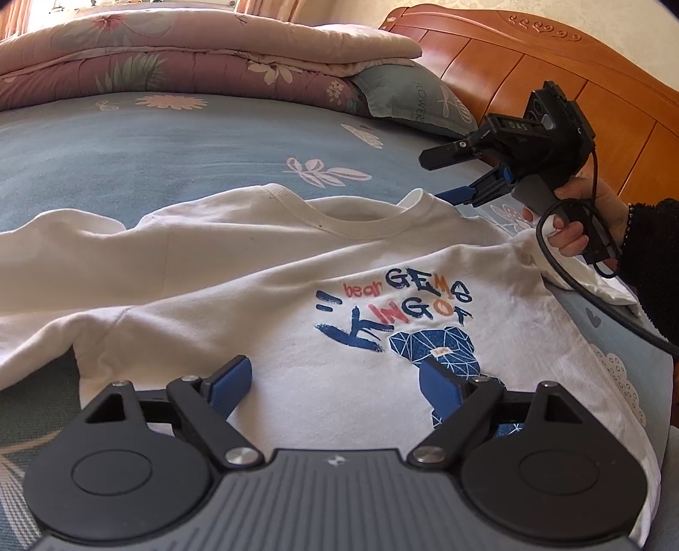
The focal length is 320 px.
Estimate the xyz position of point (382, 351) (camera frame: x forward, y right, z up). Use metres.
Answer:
(0.183, 0.025, -0.045)

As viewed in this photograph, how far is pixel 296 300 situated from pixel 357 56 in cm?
85.6

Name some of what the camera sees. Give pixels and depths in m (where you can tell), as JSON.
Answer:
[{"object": "grey pillow", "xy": [417, 100], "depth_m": 0.757}, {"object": "wooden headboard", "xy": [553, 75], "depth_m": 0.695}, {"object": "folded pink floral quilt", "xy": [189, 54], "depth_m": 0.552}, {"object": "sleeve", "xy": [61, 242]}, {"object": "blue bed sheet", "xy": [167, 143], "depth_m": 0.332}, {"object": "white sweatshirt", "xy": [270, 272], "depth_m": 0.200}]

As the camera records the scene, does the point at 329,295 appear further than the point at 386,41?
No

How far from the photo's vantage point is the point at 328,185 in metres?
0.36

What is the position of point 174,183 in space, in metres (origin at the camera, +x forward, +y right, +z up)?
(0.265, -0.156, 0.088)

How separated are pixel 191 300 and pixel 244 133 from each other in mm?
358

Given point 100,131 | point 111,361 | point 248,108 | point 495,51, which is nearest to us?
point 111,361

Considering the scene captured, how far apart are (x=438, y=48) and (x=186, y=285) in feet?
4.55

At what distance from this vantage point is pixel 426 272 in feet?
0.85

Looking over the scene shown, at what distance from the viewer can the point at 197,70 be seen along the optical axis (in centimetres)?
57.1

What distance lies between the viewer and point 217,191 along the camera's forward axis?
0.28 m

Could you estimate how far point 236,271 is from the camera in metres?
0.19

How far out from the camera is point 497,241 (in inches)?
13.60

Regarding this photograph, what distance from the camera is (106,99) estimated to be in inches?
17.75

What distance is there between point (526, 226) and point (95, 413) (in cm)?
65.7

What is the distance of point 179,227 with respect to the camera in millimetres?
175

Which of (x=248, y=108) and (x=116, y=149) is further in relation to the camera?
(x=248, y=108)
